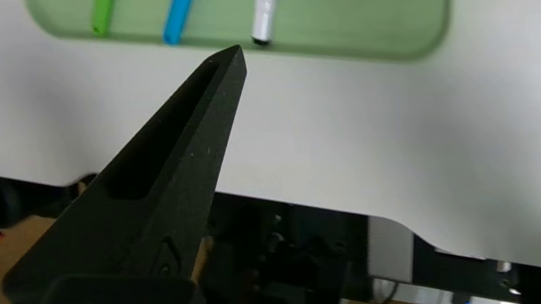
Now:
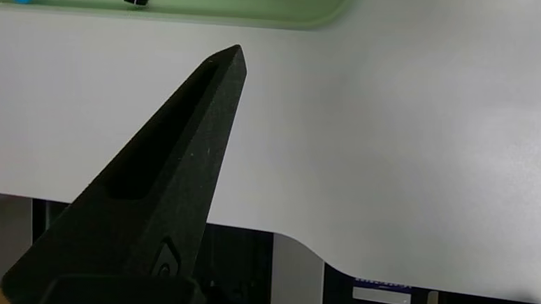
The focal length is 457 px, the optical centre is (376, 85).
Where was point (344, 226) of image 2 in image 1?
[439, 216]
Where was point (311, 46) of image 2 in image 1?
[408, 77]
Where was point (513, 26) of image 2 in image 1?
out of view
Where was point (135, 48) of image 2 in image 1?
[263, 78]
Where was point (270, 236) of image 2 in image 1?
hidden
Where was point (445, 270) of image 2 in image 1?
[521, 250]
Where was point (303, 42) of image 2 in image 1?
[402, 74]
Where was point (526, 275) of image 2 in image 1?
out of view
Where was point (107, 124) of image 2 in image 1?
[245, 136]
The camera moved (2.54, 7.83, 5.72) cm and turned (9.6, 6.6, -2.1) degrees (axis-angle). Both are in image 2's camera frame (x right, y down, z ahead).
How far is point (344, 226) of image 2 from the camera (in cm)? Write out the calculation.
In image 1: (439, 216)
Lens distortion: small
Corrected for the turn = (439, 216) rotated by (-9.6, -6.6, 2.1) degrees = (382, 304)
Shift in y = 304 - 226 = 78 px
Pixels from centre = 304 - 85 = 219 px
Depth = (focal length * move down - pixels from centre * move ahead) / shift = (457 * 7.83 - 219 * 5.72) / 78 = (3578.31 - 1252.68) / 78 = 2325.63 / 78 = 29.8 cm
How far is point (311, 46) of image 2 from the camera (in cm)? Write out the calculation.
In image 1: (408, 77)
Lens distortion: small
Corrected for the turn = (408, 77) rotated by (-9.6, -6.6, 2.1) degrees = (354, 154)
Shift in y = 154 - 46 = 108 px
Pixels from centre = 154 - 85 = 69 px
Depth = (focal length * move down - pixels from centre * move ahead) / shift = (457 * 7.83 - 69 * 5.72) / 108 = (3578.31 - 394.68) / 108 = 3183.63 / 108 = 29.5 cm
